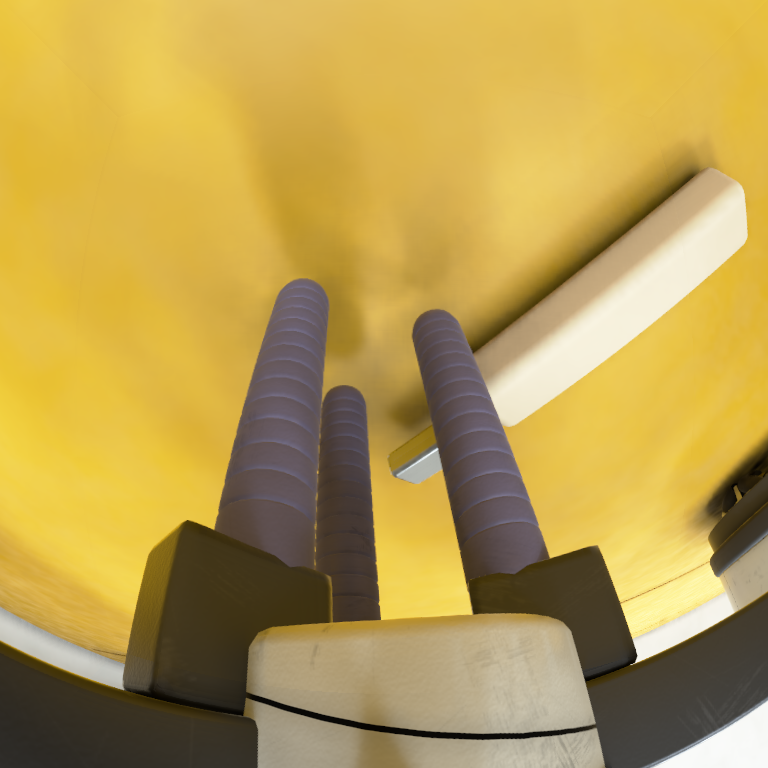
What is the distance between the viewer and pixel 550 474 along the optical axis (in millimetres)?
248

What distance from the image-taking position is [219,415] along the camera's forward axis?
18.2 cm

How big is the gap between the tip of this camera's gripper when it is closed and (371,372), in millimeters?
35

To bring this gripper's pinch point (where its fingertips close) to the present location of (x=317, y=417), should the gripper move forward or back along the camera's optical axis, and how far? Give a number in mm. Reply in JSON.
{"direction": "back", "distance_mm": 60}

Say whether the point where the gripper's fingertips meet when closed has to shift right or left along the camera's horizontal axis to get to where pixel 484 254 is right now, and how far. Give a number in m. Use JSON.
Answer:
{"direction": "right", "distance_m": 0.046}

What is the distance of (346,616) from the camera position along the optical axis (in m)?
0.081

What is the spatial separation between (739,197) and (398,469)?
187 millimetres

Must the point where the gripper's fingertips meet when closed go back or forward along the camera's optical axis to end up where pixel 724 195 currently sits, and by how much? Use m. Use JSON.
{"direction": "back", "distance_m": 0.042}

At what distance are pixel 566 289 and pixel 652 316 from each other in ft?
0.133

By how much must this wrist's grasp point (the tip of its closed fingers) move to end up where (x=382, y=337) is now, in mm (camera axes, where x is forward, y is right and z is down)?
(22, 8, -3)

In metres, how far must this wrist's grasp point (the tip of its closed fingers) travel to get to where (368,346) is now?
0.024

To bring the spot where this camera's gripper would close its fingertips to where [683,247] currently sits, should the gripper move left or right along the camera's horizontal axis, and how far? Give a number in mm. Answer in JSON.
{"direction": "right", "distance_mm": 119}

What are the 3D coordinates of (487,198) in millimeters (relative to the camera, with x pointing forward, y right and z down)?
(126, 37, -66)

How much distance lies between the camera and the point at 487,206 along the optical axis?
12.8cm

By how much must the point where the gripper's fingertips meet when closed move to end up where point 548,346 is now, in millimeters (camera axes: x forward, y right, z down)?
(-3, 69, 2)

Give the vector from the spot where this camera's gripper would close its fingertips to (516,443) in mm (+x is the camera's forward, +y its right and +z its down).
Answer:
(79, 85, 51)

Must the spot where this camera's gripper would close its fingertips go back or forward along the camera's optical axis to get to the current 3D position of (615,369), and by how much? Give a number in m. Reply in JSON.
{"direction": "forward", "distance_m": 0.048}

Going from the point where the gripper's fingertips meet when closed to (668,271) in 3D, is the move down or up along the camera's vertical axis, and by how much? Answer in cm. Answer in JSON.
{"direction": "up", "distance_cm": 2.6}

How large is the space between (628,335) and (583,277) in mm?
32

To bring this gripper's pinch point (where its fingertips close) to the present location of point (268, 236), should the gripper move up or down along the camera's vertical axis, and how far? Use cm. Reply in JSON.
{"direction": "up", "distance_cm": 3.5}
